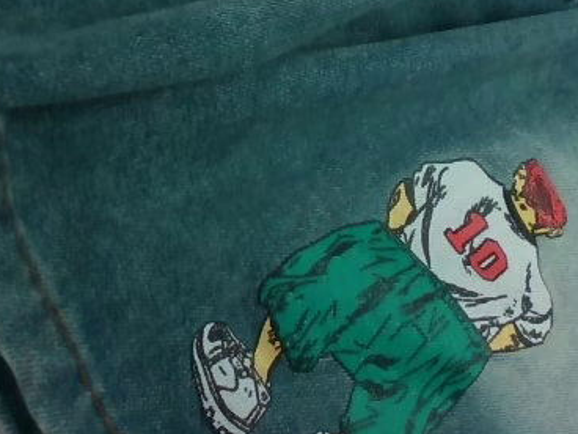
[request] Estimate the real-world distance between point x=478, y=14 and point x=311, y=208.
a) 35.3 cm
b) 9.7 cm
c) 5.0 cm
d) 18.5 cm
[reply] b)
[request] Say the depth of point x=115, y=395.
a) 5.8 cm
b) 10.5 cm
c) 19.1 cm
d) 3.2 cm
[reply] c)
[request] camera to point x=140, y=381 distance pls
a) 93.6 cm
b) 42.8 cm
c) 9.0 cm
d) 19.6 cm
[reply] d)
